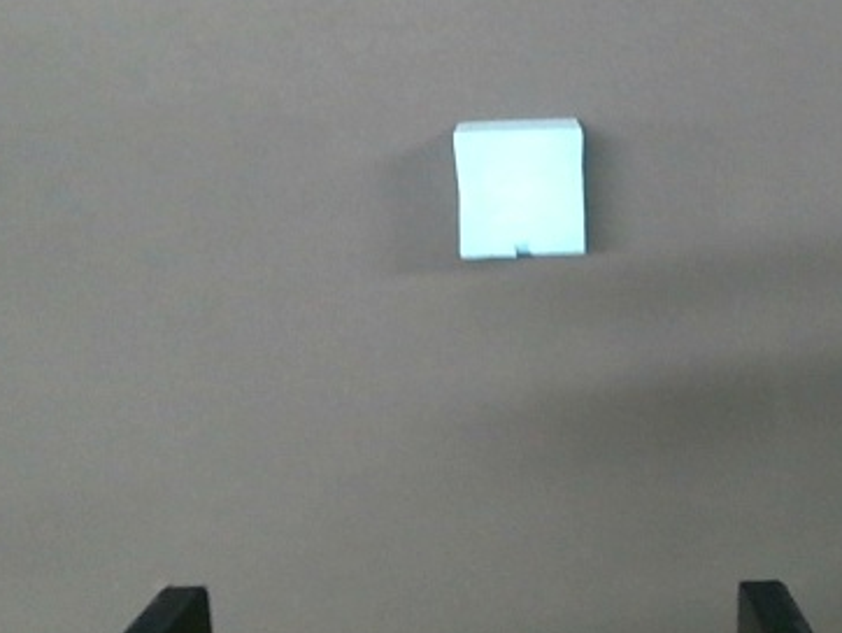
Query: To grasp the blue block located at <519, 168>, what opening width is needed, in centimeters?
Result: My estimate is 5.9 centimeters.
